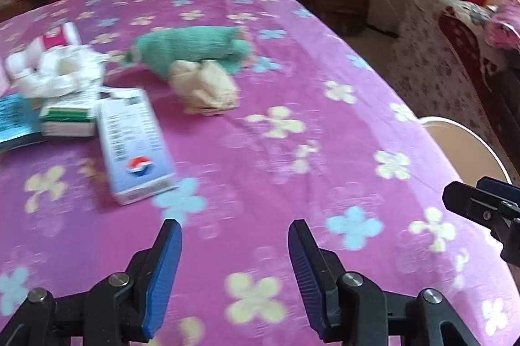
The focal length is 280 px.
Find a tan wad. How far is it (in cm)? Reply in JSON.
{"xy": [206, 86], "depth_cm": 23.2}
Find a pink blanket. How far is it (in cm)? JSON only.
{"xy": [279, 161], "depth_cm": 22.6}
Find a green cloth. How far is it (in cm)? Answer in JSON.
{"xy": [192, 49], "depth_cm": 25.6}
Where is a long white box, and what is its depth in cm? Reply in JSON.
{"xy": [135, 145], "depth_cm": 20.9}
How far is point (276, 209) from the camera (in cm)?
19.8
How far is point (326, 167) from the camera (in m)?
0.224
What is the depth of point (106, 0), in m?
0.496
